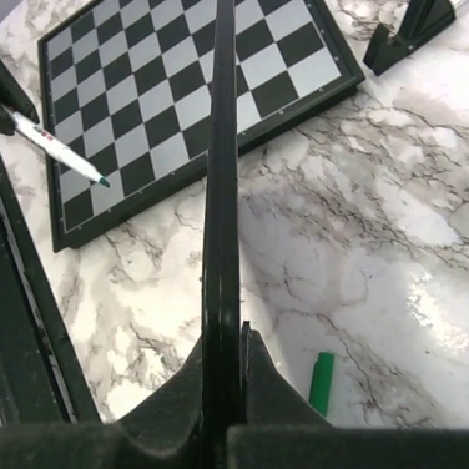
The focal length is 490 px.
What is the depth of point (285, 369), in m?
0.35
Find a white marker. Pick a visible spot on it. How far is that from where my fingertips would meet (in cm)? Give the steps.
Where the fingertips would meet: pixel (235, 343), depth ~ 14.9 cm
White marker: pixel (29, 129), depth ~ 27.7 cm
Forward = object depth - fingertip depth = 27.7 - 14.9 = 12.8 cm
Right of the fingertips ~ -12.3 cm
Down from the fingertips ~ -10.5 cm
Total distance = sqrt(forward**2 + right**2 + down**2) = sqrt(12.8**2 + (-12.3)**2 + (-10.5)**2) = 20.6 cm
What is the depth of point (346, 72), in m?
0.38
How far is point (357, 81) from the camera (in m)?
0.37
